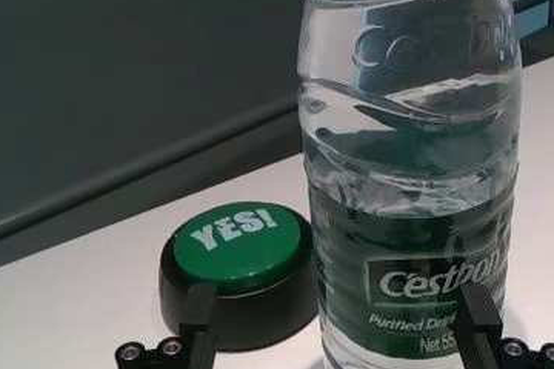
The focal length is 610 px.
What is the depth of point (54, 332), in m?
0.299
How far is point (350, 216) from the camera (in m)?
0.165
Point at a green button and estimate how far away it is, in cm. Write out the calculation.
Location: (240, 246)
Opposite edges: (174, 248), (299, 248)
Span in pixels = 299 - 174 = 125 px
Real span ≈ 6.1 cm
Distance = focal length · real span / span in pixels = 610 · 6.1 / 125 = 29.8 cm
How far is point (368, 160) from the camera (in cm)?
15.5
